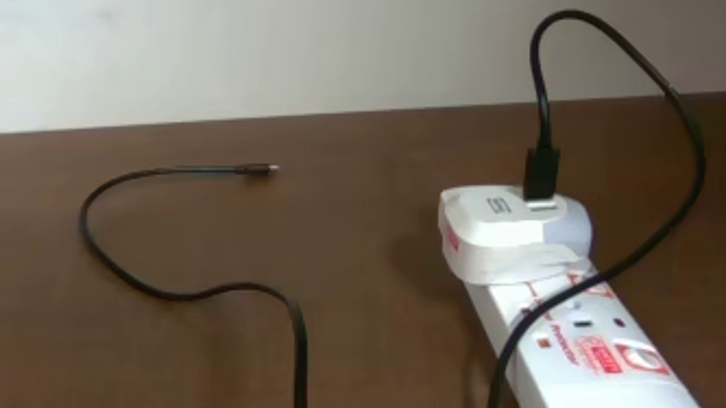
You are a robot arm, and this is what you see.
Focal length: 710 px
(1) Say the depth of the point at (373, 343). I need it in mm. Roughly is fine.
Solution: 375 millimeters
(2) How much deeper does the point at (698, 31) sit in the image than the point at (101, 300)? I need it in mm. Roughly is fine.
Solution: 264 millimeters
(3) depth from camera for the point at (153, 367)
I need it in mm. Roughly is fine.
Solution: 349 millimeters
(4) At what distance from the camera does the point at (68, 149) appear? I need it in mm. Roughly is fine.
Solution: 560 millimeters
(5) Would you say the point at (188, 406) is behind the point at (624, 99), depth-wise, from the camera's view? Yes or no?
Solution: no
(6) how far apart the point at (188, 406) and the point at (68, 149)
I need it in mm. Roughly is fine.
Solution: 317 millimeters
